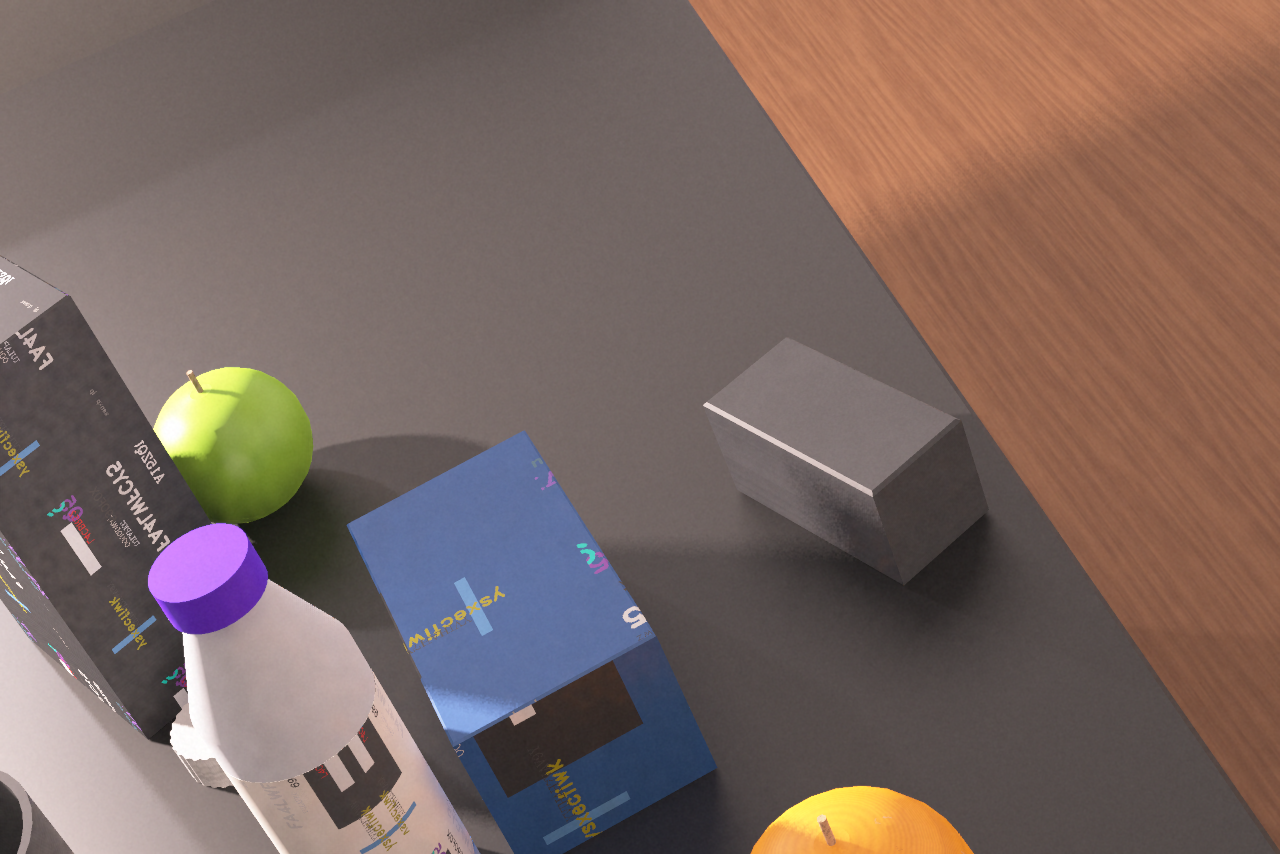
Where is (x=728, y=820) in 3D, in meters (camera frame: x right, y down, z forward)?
(0.028, 0.123, 0.678)

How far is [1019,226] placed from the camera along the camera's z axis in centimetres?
201.2

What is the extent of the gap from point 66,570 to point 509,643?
176 mm

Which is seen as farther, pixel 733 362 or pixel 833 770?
pixel 733 362

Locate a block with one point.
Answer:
(848, 458)

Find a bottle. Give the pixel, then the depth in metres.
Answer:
[296,710], 0.606 metres

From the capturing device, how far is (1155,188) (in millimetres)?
1989

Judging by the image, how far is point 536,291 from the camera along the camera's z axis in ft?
3.06

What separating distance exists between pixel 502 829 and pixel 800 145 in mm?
1627

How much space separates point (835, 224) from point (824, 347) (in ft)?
0.26

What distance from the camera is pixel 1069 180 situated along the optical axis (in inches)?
80.33

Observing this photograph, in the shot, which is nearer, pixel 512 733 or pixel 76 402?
pixel 512 733

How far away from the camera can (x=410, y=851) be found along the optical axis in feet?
2.13

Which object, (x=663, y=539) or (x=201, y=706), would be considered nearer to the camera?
(x=201, y=706)

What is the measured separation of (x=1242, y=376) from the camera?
5.797 ft

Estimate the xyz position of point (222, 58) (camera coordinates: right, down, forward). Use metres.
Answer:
(-0.232, -0.205, 1.205)

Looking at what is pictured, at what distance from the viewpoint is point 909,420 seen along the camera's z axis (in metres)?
0.72

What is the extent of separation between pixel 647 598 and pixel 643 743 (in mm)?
96

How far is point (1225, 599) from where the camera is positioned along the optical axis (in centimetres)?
159.7
